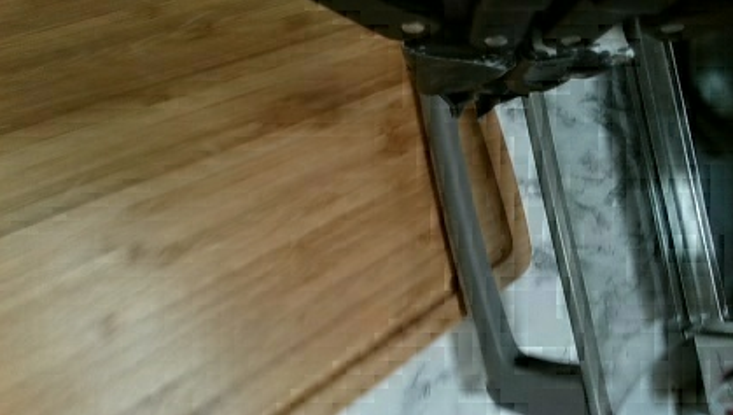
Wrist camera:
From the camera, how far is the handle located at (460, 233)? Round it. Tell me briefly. The handle located at (460, 233) sits 29 centimeters from the camera.
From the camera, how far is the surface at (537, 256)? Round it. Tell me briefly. The surface at (537, 256) sits 36 centimeters from the camera.
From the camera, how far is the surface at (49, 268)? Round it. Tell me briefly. The surface at (49, 268) sits 21 centimeters from the camera.
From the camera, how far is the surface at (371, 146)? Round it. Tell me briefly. The surface at (371, 146) sits 29 centimeters from the camera.
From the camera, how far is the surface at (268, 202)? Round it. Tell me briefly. The surface at (268, 202) sits 26 centimeters from the camera.
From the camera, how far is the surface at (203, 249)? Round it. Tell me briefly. The surface at (203, 249) sits 24 centimeters from the camera.
